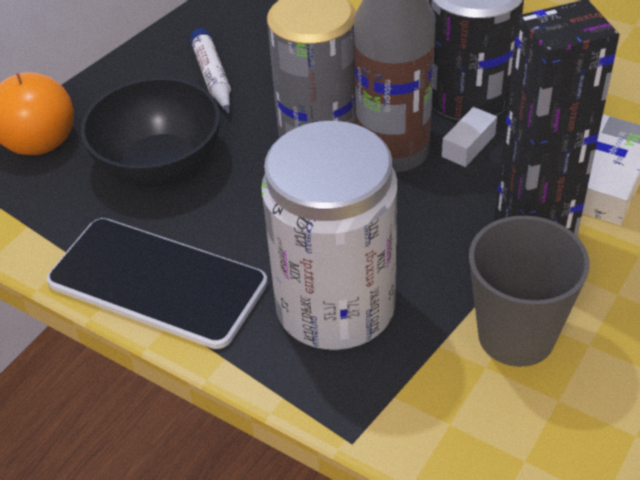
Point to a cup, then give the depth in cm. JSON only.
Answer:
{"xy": [525, 273], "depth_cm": 67.9}

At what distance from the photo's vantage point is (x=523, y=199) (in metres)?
0.672

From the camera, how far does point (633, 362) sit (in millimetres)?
667

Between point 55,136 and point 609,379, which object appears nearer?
point 609,379

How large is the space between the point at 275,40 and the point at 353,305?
0.714ft

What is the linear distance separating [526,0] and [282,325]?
0.446 meters

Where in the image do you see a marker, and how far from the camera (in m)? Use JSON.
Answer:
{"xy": [211, 67], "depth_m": 0.874}

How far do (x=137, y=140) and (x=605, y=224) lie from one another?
37.9 cm

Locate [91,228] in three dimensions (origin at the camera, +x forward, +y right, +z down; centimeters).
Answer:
(76.1, -17.3, -0.9)

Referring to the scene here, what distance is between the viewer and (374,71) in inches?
28.85

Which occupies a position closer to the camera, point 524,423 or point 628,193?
point 524,423

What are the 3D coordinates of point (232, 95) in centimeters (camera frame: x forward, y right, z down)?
(87.6, -7.6, -12.5)

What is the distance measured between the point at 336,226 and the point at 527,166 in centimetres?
14.3

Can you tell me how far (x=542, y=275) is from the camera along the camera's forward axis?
674 millimetres

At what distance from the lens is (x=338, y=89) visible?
2.504 ft

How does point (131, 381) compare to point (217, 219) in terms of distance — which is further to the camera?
point (131, 381)

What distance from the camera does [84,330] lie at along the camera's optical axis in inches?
28.10

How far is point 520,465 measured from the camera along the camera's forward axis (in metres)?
0.618

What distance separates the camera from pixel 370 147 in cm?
61.4
